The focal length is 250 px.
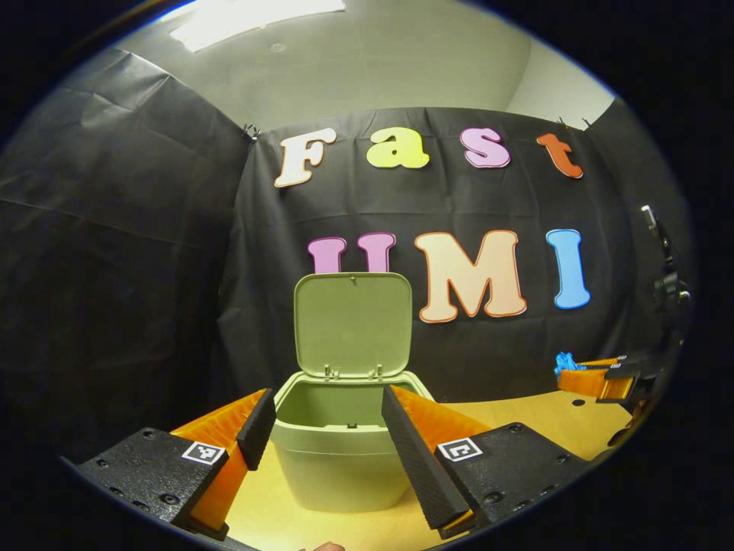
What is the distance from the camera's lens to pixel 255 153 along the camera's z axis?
0.881 m

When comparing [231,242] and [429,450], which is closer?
[429,450]

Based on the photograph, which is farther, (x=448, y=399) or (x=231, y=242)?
(x=231, y=242)

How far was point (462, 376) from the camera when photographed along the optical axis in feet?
2.172

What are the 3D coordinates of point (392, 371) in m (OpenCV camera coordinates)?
(0.048, 0.181, 0.381)

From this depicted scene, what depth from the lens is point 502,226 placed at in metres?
0.681

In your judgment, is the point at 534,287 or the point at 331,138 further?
the point at 331,138

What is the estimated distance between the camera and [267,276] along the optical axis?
0.840 meters

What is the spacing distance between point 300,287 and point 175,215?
528mm

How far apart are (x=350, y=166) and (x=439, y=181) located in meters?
0.317

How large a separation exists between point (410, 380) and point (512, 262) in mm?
543

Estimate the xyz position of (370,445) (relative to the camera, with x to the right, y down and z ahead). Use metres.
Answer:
(0.012, 0.188, 0.185)

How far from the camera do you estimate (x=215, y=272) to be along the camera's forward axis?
754 mm

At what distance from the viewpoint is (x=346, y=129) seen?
2.703ft

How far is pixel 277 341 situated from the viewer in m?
0.825

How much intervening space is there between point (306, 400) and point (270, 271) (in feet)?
1.957

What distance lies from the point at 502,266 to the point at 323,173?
70.8 cm

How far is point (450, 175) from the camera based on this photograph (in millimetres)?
732

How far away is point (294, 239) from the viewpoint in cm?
81.7

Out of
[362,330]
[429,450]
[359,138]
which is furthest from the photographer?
[359,138]

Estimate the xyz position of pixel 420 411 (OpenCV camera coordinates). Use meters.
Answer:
(0.031, 0.080, 0.109)

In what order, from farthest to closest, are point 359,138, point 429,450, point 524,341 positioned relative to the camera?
point 359,138 > point 524,341 > point 429,450

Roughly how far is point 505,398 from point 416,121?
1168 mm
